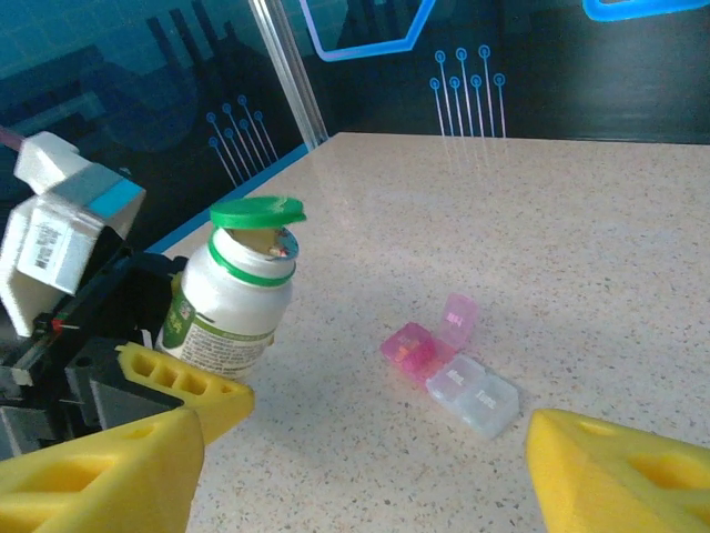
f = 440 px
What lateral offset do the fingertips have to make up to be aligned with the containers seen at (453,364)? Reply in plain English. -> Probably 70 millimetres right.
what depth is the containers seen at (453,364) at
Reply in plain English. -> The containers seen at (453,364) sits about 327 millimetres away.
